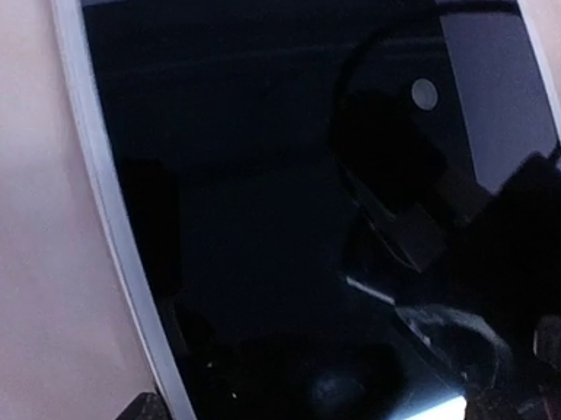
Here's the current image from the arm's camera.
Operator: Is the surface at (366,43) out past 6 centimetres from the camera? Write 1 for yes and 0 for no.
Robot: 1
Operator: For this image, determine the depth of the tablet at (280,178). A rough figure will do.
Robot: 11 centimetres
Operator: The surface at (75,254) is how far from the camera? A rough figure will do.
Robot: 10 centimetres
